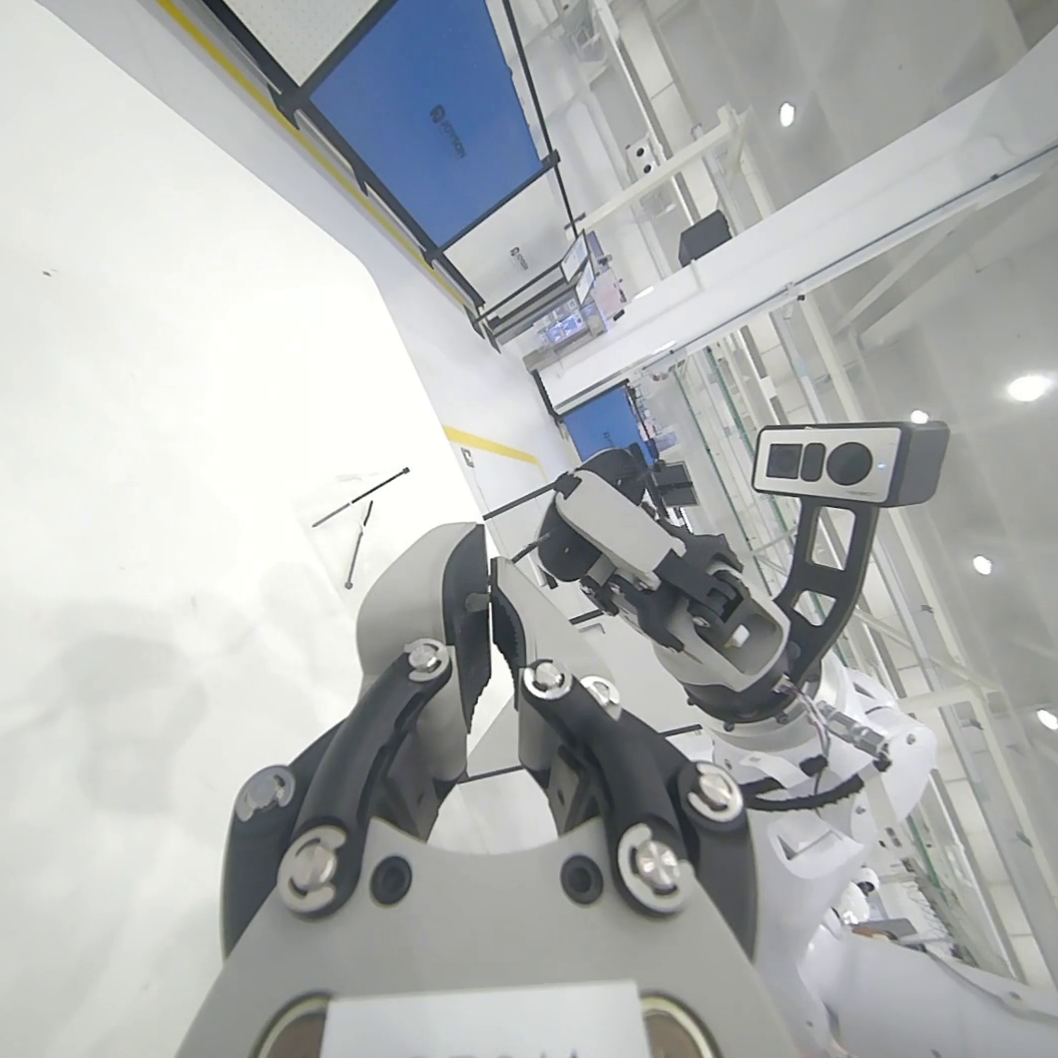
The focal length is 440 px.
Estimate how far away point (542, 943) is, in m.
0.052
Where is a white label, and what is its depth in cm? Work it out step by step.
Location: (562, 1019)
Opposite edges: (327, 1019), (641, 1019)
Apparent size = 641 - 327 = 314 px
Real size: about 3.2 cm
Depth = focal length * real size / apparent size = 440 * 3.2 / 314 = 4.5 cm
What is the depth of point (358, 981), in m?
0.050
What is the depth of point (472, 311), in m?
2.788
